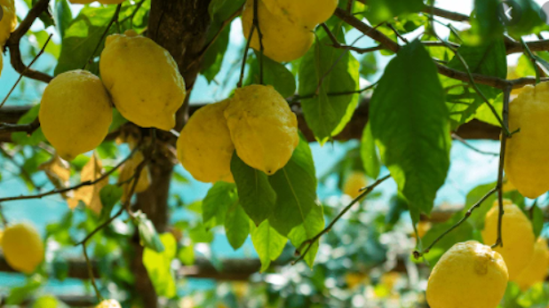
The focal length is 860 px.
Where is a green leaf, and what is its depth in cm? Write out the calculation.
Position in the image: (412, 125)
Opposite edges: (405, 47), (421, 210)
Span in pixels = sqrt((421 - 405)^2 + (210 - 47)^2) = 164 px
True span ≈ 12.4 cm
Depth = focal length * true span / span in pixels = 860 * 12.4 / 164 = 65.0 cm
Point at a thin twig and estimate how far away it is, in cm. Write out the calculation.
Position in the image: (336, 219)
Opposite edges: (291, 263), (389, 174)
Span in pixels = sqrt((389 - 291)^2 + (263 - 174)^2) = 132 px
True span ≈ 13.4 cm
Depth = focal length * true span / span in pixels = 860 * 13.4 / 132 = 87.3 cm
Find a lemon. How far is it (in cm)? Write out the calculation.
Position in the image: (142, 80)
Opposite edges: (112, 35), (172, 128)
Span in pixels = sqrt((172 - 112)^2 + (128 - 35)^2) = 111 px
True span ≈ 9.7 cm
Depth = focal length * true span / span in pixels = 860 * 9.7 / 111 = 75.2 cm
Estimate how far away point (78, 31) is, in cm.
99.3
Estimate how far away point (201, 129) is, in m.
0.797
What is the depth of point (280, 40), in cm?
82.2
